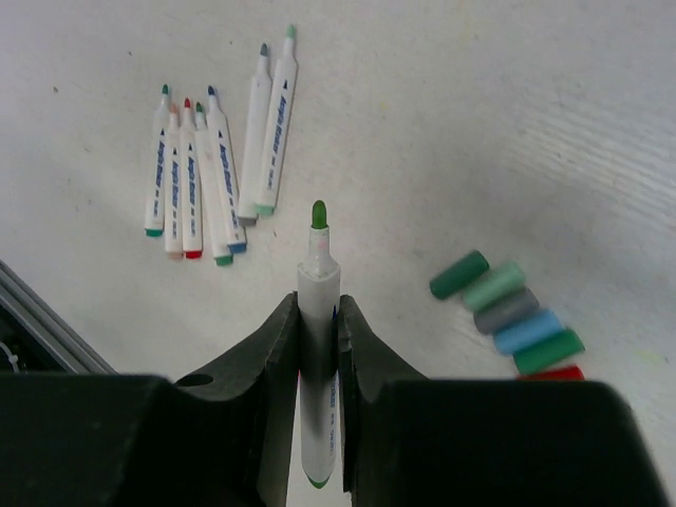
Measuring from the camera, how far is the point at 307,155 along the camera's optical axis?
251 millimetres

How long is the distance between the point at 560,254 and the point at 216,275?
22.2 centimetres

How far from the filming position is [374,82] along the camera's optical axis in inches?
8.85

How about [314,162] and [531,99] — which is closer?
[531,99]

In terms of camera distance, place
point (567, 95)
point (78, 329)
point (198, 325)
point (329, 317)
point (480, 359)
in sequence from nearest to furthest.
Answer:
point (329, 317) < point (567, 95) < point (480, 359) < point (198, 325) < point (78, 329)

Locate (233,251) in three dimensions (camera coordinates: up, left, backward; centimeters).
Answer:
(0.5, 7.1, -28.1)

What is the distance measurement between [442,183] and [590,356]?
0.110 meters

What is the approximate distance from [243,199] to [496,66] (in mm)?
162

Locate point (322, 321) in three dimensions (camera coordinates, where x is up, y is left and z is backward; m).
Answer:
(-0.019, 0.005, -0.128)

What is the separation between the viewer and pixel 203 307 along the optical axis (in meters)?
0.312

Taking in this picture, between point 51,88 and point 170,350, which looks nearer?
point 170,350

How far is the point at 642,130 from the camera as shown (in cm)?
17.2

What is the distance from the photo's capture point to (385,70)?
22.1cm

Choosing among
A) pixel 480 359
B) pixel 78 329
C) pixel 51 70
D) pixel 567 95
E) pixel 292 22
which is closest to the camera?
pixel 567 95

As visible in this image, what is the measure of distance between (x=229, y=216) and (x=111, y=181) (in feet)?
0.468

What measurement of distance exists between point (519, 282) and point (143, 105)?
0.962 feet

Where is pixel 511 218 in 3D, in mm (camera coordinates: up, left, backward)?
(20, -85, -201)

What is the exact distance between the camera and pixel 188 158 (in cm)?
28.8

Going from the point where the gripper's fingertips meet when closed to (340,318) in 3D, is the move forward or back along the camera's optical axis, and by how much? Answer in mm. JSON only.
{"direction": "back", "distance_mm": 28}

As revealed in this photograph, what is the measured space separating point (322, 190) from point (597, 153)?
141 mm

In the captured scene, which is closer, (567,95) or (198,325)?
(567,95)

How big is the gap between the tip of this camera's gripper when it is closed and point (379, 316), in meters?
0.099

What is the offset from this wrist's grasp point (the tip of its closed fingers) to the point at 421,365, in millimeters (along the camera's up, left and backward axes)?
(-44, -54, -85)

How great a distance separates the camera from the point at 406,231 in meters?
0.228

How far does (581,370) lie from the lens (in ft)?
0.640

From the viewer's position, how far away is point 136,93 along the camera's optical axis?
31.5 centimetres

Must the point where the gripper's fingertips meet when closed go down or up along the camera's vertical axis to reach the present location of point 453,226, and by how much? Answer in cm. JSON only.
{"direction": "up", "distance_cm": 3.4}
